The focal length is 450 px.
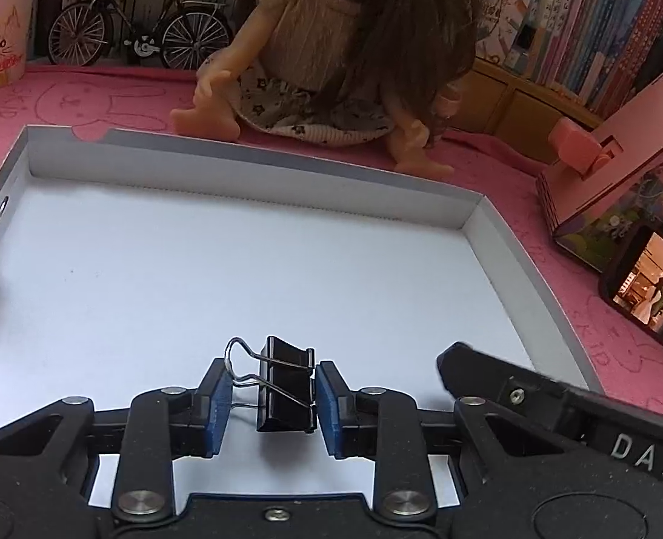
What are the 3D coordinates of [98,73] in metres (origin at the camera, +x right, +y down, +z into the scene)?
(-0.193, -0.167, 0.320)

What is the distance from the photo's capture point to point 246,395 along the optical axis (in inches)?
6.83

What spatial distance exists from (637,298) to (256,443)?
35.8 centimetres

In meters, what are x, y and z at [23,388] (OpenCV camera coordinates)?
(-0.113, 0.046, 0.136)

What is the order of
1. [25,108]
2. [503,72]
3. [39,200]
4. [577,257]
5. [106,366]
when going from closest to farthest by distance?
[106,366] → [39,200] → [25,108] → [577,257] → [503,72]

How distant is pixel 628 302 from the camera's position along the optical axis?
345 mm

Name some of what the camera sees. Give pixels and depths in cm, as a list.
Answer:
- tray (255,171): 25.3 cm

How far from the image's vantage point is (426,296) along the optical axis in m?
0.261

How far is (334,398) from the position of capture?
0.116 metres

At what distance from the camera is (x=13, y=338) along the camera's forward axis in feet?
0.482

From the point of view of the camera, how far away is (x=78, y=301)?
0.173m

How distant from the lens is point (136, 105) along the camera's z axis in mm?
306

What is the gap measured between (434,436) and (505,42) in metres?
0.463

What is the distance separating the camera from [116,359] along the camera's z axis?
163 mm

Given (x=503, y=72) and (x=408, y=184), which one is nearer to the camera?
(x=408, y=184)

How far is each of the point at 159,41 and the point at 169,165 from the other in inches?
7.50

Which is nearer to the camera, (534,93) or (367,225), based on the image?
(367,225)

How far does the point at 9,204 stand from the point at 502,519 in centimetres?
23.2
